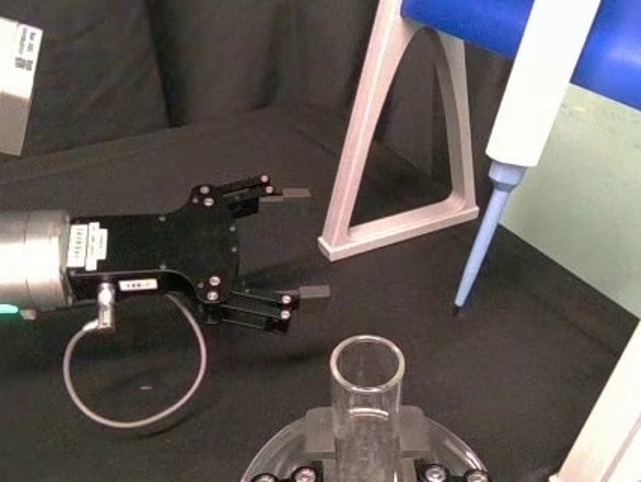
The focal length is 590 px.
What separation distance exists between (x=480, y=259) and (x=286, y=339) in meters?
0.162

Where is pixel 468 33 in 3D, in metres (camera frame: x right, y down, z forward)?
(0.095, -0.132, 0.378)

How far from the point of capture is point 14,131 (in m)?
0.240

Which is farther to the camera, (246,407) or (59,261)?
(246,407)

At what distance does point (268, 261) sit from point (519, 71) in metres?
0.291

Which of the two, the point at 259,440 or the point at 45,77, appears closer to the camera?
the point at 259,440

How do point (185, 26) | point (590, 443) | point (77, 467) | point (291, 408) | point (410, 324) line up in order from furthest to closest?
1. point (185, 26)
2. point (410, 324)
3. point (291, 408)
4. point (77, 467)
5. point (590, 443)

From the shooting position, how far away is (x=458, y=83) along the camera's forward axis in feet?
1.621

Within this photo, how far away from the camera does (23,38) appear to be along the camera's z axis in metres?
0.236

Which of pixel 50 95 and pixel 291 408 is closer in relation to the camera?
pixel 291 408

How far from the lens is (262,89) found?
31.70 inches

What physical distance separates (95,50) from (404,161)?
0.374m

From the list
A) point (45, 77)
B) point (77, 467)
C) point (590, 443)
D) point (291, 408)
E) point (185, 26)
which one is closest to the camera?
point (590, 443)

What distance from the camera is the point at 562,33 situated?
11.33 inches

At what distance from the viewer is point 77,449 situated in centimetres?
36.5

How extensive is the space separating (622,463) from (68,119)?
2.150ft

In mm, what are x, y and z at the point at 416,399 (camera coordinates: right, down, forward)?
(64, 107, 400)

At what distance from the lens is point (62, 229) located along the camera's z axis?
1.091 feet

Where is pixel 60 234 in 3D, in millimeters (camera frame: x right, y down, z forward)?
(-145, -4, 330)

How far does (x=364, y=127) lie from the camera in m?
0.474

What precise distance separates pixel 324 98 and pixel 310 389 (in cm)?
53.1

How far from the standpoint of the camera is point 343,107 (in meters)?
0.843

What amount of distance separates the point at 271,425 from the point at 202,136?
0.460 metres
